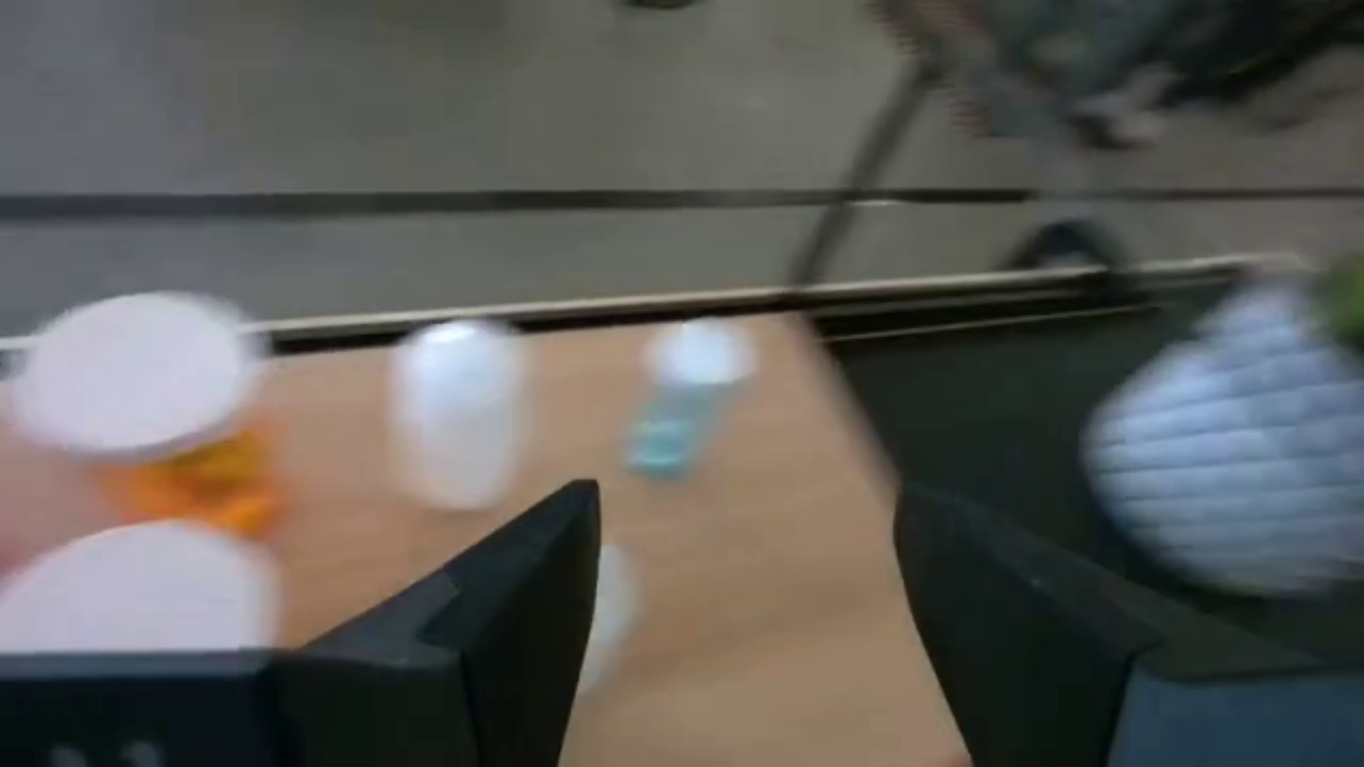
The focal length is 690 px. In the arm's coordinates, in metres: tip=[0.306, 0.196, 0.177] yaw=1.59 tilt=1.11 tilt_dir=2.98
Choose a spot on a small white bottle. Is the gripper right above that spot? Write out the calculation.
Small white bottle: at (461, 358)
Going straight down, the gripper lands at: (576, 733)
Offset right in the image ~ -0.055 m
Offset up in the image ~ 0.076 m
Image right, in the arm's axes = (cos(yaw), sin(yaw)) = (cos(1.59), sin(1.59)) = (-0.019, 1.000)
Image up, in the arm's axes = (-sin(yaw), cos(yaw)) = (-1.000, -0.019)
Move = offset right * image right + offset up * image up = -0.055 * (-0.019, 1.000) + 0.076 * (-1.000, -0.019) = (-0.075, -0.056) m
Goal = tip + move = (0.306, 0.196) + (-0.075, -0.056) = (0.231, 0.140) m
Distance to move = sqrt((-0.075)**2 + (-0.056)**2) = 0.094 m
Lined up (within 0.02 m)? 0.094 >= 0.02, so no
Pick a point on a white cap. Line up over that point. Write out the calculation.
White cap: at (139, 369)
Going straight down, the gripper lands at: (576, 733)
Offset right in the image ~ -0.122 m
Offset up in the image ~ 0.050 m
Image right, in the arm's axes = (cos(yaw), sin(yaw)) = (cos(1.59), sin(1.59)) = (-0.019, 1.000)
Image up, in the arm's axes = (-sin(yaw), cos(yaw)) = (-1.000, -0.019)
Move = offset right * image right + offset up * image up = -0.122 * (-0.019, 1.000) + 0.050 * (-1.000, -0.019) = (-0.048, -0.123) m
Goal = tip + move = (0.306, 0.196) + (-0.048, -0.123) = (0.258, 0.073) m
Distance to move = sqrt((-0.048)**2 + (-0.123)**2) = 0.132 m
Lined up before the move (within 0.02 m)? 0.132 >= 0.02, so no
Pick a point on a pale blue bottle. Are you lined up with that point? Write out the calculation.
Pale blue bottle: at (697, 350)
Going straight down, the gripper lands at: (576, 733)
Offset right in the image ~ 0.014 m
Offset up in the image ~ 0.098 m
Image right, in the arm's axes = (cos(yaw), sin(yaw)) = (cos(1.59), sin(1.59)) = (-0.019, 1.000)
Image up, in the arm's axes = (-sin(yaw), cos(yaw)) = (-1.000, -0.019)
Move = offset right * image right + offset up * image up = 0.014 * (-0.019, 1.000) + 0.098 * (-1.000, -0.019) = (-0.098, 0.012) m
Goal = tip + move = (0.306, 0.196) + (-0.098, 0.012) = (0.208, 0.208) m
Distance to move = sqrt((-0.098)**2 + 0.012**2) = 0.099 m
Lined up (within 0.02 m)? 0.099 >= 0.02, so no
